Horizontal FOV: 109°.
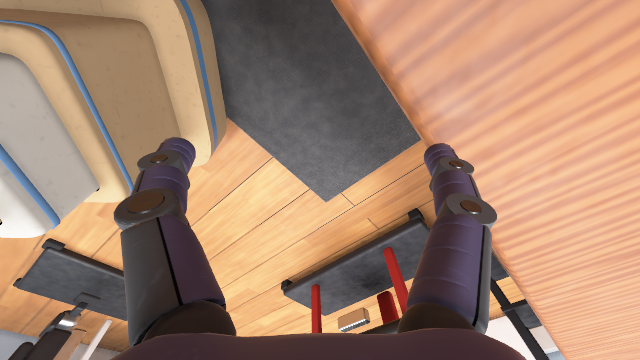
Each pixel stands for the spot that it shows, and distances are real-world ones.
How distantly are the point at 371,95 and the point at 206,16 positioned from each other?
578 millimetres

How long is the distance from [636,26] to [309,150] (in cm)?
88.5

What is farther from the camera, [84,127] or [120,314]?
[120,314]

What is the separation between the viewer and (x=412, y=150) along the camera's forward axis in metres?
1.02

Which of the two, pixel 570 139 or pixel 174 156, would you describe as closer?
pixel 174 156

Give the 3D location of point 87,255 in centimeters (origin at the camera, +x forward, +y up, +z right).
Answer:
(134.4, -43.7, -134.6)

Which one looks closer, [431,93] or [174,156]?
[174,156]

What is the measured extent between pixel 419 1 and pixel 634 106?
0.17 m

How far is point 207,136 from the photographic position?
0.73 metres

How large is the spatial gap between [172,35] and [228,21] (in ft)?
0.68

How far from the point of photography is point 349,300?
157.8 centimetres

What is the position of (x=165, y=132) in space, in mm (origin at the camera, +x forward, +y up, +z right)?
(639, 131, -426)

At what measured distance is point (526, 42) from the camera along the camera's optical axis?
12.7 cm

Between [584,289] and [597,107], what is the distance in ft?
0.93

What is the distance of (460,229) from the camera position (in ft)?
0.25

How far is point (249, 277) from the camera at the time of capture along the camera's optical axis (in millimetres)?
1542

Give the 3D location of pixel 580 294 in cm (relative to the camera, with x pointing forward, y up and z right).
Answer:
(30.2, -14.9, 33.9)

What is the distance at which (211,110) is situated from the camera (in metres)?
0.73

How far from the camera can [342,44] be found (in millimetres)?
757

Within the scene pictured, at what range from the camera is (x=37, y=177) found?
36.6 cm

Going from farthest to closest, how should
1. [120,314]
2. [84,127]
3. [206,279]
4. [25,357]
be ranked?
1. [120,314]
2. [25,357]
3. [84,127]
4. [206,279]

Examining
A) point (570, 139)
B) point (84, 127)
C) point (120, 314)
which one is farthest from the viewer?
point (120, 314)

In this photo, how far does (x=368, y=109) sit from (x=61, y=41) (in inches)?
31.15
